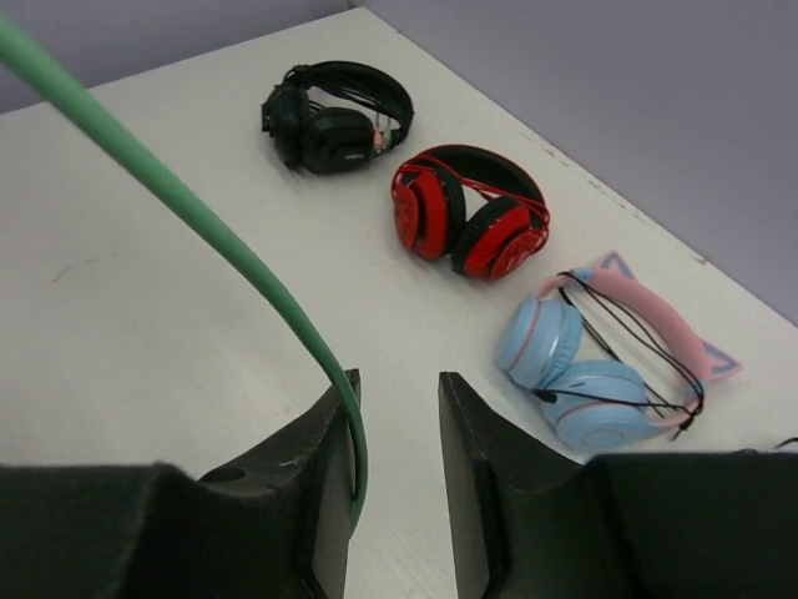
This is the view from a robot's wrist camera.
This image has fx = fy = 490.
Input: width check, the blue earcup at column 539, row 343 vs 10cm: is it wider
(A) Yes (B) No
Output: (B)
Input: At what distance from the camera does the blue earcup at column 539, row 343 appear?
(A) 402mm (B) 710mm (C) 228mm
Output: (A)
